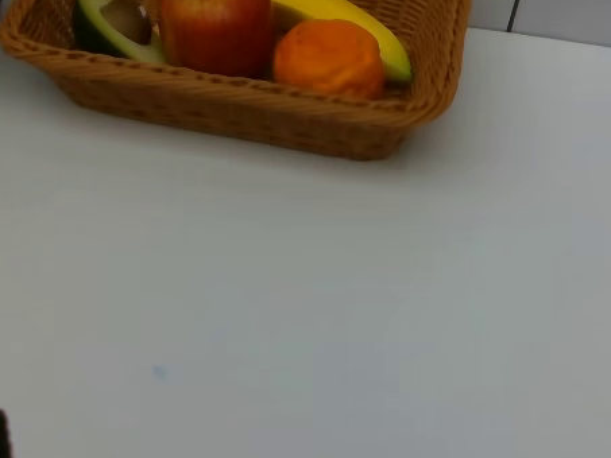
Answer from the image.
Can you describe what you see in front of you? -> I see a mostly empty white surface with a brown woven basket at the top of my view. The basket holds what look like a halved avocado, a red apple, an orange fruit and a banana. A small part of something dark shows at the lower left edge.
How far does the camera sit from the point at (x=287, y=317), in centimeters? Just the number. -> 46.6
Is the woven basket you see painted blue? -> No, the woven basket is brown.
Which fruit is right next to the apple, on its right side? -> The round orange fruit is just to the right of the apple in the basket.
